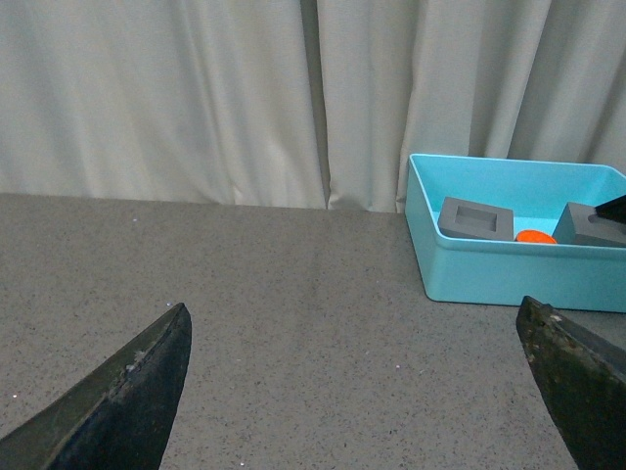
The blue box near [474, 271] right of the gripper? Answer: yes
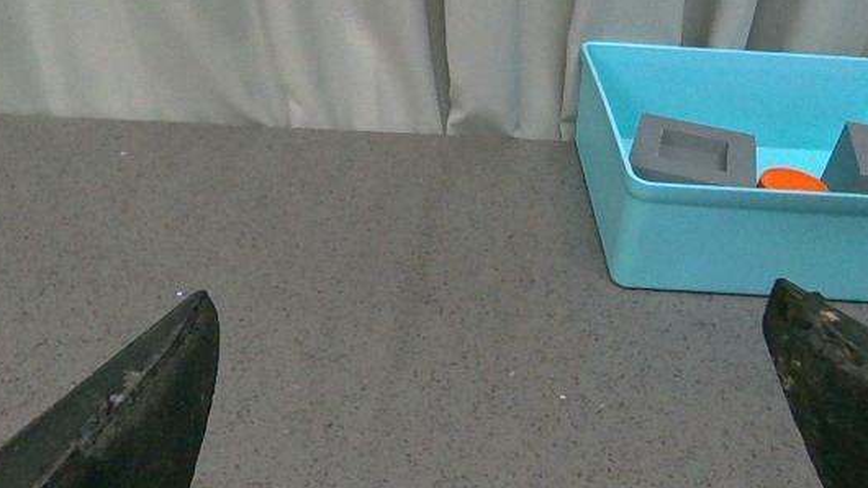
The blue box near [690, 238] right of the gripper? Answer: yes
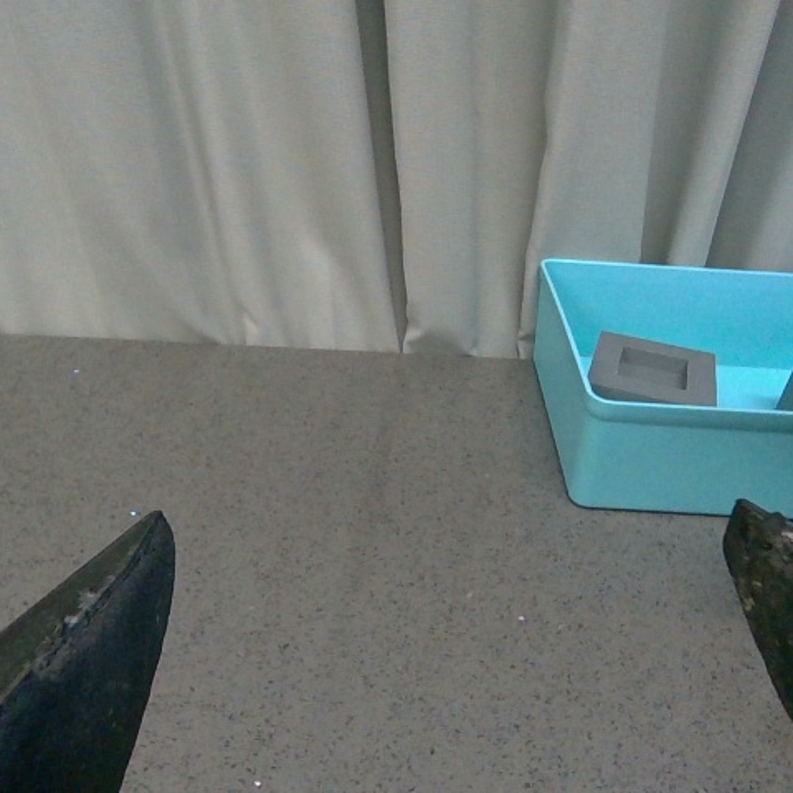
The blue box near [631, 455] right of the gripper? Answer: yes
